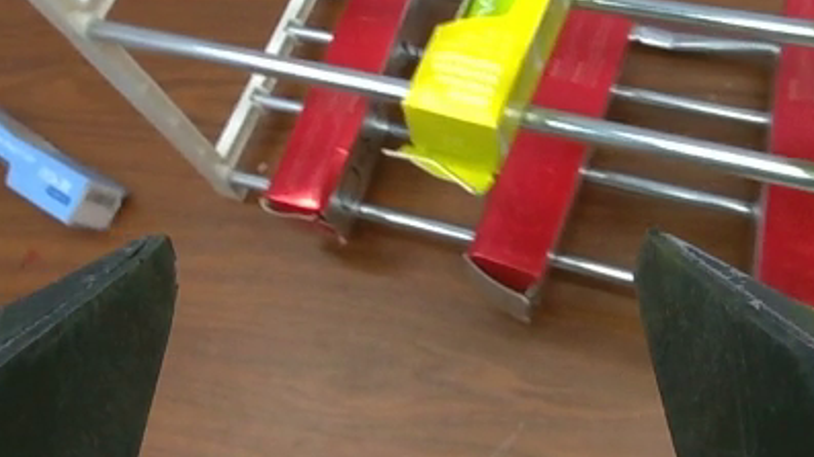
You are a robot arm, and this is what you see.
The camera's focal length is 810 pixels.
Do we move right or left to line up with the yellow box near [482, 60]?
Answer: Right
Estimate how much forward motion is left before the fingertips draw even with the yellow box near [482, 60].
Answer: 4.7 inches
